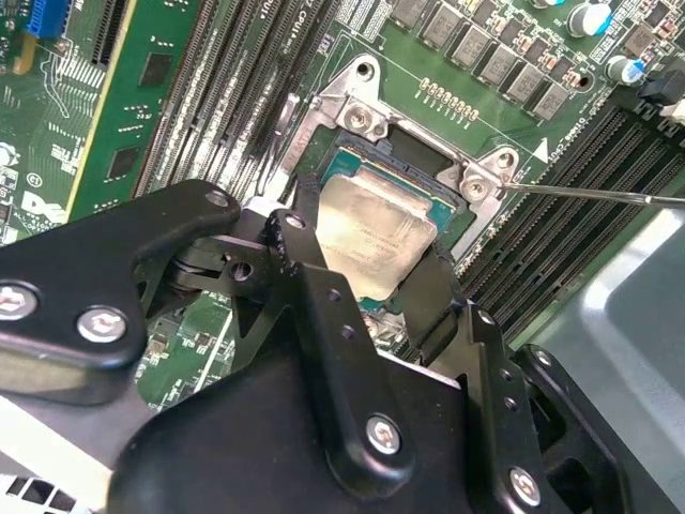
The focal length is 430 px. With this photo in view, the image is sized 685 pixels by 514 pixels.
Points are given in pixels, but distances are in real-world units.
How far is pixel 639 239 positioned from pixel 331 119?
124 millimetres

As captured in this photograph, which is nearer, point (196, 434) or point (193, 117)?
point (196, 434)

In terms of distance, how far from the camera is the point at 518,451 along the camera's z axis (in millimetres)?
73

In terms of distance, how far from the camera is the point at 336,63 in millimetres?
129

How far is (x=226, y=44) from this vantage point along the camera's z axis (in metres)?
0.124

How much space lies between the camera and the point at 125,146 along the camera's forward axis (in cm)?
12.2

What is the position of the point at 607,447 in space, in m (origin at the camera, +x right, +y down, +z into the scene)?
(0.057, 0.041, 0.090)

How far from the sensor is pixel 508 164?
0.474 feet

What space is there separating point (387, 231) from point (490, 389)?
2.69 inches

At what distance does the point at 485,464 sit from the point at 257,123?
114 mm

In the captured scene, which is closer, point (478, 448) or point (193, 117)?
point (478, 448)

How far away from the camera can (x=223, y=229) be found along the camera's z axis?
10.0 centimetres

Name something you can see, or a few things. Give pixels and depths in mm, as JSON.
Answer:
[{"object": "thin locking lever", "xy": [599, 194], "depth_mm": 108}, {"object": "green memory stick", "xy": [119, 119], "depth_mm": 112}, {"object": "cpu", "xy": [376, 225], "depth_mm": 141}]

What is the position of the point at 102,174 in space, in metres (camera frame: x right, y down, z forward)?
(-0.067, -0.023, 0.119)

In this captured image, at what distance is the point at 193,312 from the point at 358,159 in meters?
0.095

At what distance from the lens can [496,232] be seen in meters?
0.158

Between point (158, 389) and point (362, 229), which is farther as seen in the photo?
point (158, 389)

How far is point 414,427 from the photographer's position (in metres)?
0.074
